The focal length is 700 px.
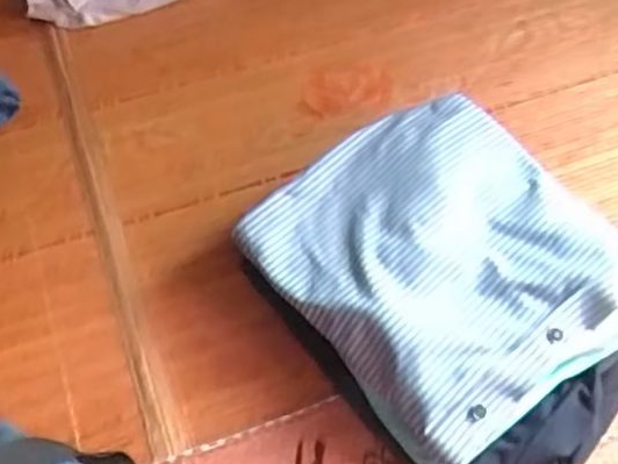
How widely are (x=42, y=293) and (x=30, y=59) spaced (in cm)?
26.2

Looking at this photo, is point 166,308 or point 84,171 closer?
point 166,308

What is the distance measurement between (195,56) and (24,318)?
30.8cm

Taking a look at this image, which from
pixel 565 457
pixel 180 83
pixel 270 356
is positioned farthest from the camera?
pixel 180 83

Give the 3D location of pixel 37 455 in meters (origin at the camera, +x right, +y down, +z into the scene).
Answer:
(-0.168, 0.138, 0.438)

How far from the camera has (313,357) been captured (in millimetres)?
549

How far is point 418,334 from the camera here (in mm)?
487

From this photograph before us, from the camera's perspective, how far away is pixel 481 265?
20.38 inches

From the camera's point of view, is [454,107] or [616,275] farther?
[454,107]

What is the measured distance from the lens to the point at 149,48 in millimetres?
723

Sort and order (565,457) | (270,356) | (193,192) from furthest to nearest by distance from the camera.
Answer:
(193,192)
(270,356)
(565,457)

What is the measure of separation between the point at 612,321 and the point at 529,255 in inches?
2.86

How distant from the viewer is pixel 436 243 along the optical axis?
1.725ft

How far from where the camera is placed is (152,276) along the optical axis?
588mm

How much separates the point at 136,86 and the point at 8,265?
0.215 metres

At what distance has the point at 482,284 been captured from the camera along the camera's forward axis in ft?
1.674

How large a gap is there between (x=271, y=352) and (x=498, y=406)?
17.7 centimetres

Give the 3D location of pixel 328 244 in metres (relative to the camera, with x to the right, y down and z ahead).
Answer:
(0.014, 0.010, 0.533)

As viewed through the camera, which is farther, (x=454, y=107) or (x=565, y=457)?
(x=454, y=107)

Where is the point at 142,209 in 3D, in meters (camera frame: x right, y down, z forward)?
(-0.148, -0.020, 0.621)

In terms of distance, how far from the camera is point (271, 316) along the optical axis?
56.3cm

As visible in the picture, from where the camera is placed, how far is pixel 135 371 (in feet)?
1.809

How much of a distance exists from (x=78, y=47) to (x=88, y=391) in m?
0.366
